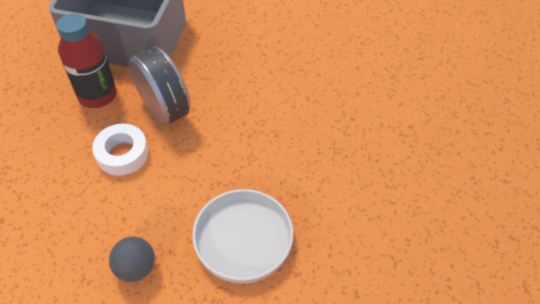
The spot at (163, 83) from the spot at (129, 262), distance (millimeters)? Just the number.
191
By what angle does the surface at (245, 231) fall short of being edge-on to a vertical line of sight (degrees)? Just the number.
90
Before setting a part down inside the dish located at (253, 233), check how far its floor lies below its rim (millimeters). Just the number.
14
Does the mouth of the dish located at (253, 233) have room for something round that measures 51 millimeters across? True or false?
True
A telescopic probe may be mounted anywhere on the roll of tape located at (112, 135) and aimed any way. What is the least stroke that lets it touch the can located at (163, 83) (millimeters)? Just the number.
25
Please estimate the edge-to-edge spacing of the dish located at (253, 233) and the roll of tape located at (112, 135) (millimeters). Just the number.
97
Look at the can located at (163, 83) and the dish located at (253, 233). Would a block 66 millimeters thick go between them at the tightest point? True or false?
True
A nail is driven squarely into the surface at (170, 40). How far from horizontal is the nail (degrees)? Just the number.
0
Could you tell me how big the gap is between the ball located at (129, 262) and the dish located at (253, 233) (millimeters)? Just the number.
38
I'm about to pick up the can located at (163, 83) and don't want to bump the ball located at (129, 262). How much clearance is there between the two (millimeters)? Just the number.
140
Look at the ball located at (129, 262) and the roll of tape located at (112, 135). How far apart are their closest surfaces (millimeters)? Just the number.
91
